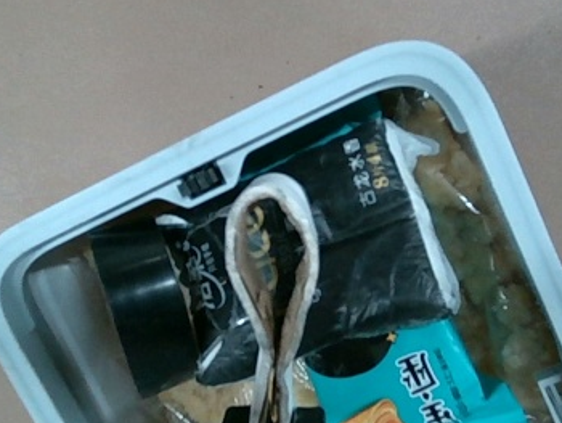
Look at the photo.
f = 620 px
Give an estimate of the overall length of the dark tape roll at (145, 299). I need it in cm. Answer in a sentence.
The maximum extent of the dark tape roll at (145, 299) is roughly 4.6 centimeters.
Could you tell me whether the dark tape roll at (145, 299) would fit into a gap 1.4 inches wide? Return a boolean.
true
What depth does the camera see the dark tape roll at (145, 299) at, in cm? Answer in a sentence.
From the viewpoint of this photo, the dark tape roll at (145, 299) is 16.9 centimeters away.
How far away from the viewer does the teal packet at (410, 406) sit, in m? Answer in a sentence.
The depth of the teal packet at (410, 406) is 0.180 meters.
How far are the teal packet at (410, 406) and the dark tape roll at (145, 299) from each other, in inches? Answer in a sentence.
A straight line from the teal packet at (410, 406) to the dark tape roll at (145, 299) would be 3.2 inches long.
